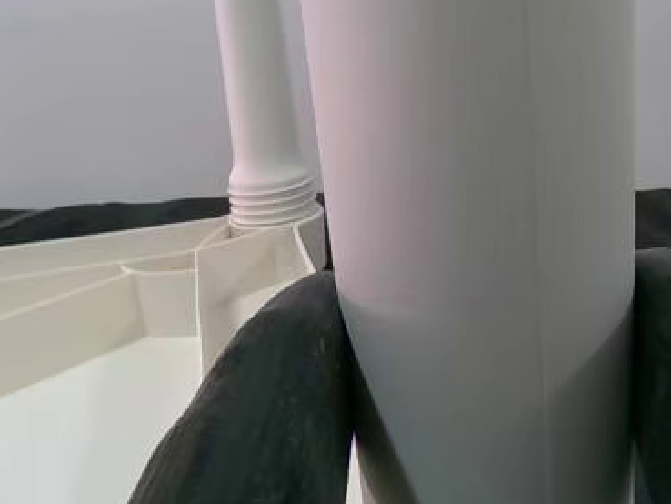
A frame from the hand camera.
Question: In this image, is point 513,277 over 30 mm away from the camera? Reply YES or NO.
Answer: YES

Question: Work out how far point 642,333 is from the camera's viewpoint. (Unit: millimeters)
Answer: That's 78 mm.

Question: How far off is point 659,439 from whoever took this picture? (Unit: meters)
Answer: 0.073 m.

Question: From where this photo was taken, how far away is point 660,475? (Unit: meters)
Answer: 0.073 m, roughly.

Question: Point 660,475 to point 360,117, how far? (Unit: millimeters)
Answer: Close to 48 mm.

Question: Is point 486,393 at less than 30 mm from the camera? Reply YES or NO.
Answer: NO

